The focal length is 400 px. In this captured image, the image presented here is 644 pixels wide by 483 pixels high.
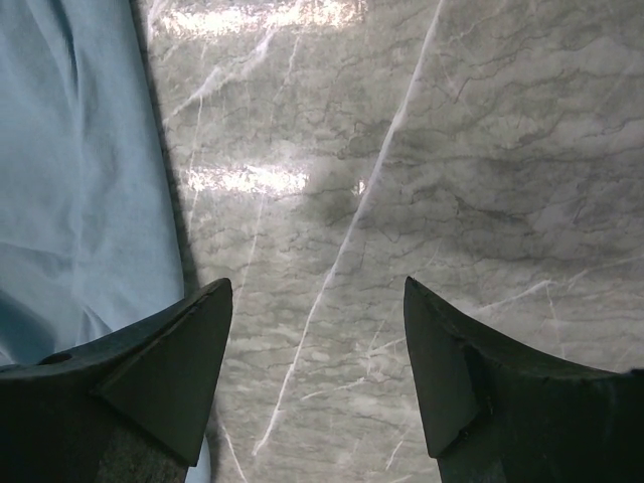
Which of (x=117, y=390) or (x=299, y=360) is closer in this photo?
(x=117, y=390)

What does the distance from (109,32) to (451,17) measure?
0.448ft

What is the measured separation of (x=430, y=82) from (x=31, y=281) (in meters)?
0.27

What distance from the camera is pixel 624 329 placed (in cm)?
16.4

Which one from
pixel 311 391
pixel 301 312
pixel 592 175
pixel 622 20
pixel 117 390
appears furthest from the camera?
pixel 311 391

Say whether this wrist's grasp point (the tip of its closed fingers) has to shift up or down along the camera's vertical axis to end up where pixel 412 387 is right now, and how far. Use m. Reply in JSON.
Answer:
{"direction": "down", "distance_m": 0.060}

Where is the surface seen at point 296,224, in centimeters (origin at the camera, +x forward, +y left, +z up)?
(18.2, 1.5, 0.7)

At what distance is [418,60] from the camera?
139mm

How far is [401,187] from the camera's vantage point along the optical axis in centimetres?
16.1

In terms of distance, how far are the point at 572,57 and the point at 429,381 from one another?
0.369 feet

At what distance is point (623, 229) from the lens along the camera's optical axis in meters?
0.15

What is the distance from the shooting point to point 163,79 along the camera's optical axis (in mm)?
167

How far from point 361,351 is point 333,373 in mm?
25

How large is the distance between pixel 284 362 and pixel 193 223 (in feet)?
0.30

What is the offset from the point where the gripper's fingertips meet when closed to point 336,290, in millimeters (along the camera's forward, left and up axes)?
(44, -8, -6)

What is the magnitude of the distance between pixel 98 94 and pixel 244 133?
72 millimetres

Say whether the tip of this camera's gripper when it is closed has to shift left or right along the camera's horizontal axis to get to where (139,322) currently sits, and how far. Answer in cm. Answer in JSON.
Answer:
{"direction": "left", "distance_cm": 4.4}

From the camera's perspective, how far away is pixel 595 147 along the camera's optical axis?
0.449ft

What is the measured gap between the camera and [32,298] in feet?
0.85

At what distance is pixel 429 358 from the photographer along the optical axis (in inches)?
4.24

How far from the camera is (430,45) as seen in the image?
136 mm

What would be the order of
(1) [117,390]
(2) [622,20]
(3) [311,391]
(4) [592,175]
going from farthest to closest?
(3) [311,391]
(4) [592,175]
(2) [622,20]
(1) [117,390]

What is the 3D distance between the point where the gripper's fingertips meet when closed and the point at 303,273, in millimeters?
45

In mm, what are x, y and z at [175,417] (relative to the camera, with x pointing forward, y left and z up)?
(96, 38, -44)

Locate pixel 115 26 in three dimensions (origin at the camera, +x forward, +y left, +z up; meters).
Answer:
(0.161, 0.088, 0.088)

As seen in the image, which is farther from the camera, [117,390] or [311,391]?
[311,391]

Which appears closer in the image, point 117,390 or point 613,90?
point 117,390
